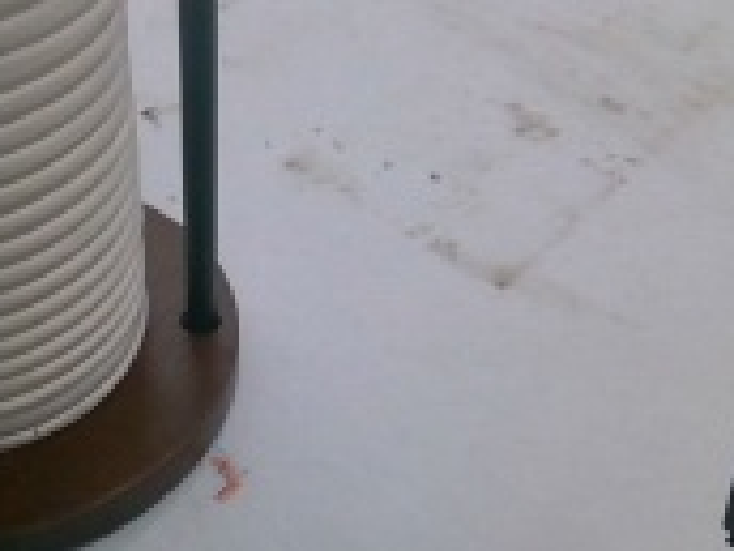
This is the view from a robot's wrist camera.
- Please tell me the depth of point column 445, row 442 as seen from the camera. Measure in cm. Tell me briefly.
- Estimated at 20.1cm.
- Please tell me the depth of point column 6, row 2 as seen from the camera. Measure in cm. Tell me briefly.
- Estimated at 11.9cm.
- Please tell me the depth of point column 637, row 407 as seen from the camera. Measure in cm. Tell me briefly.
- Estimated at 21.6cm.
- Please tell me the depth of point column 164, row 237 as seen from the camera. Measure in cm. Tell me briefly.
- Estimated at 22.3cm.
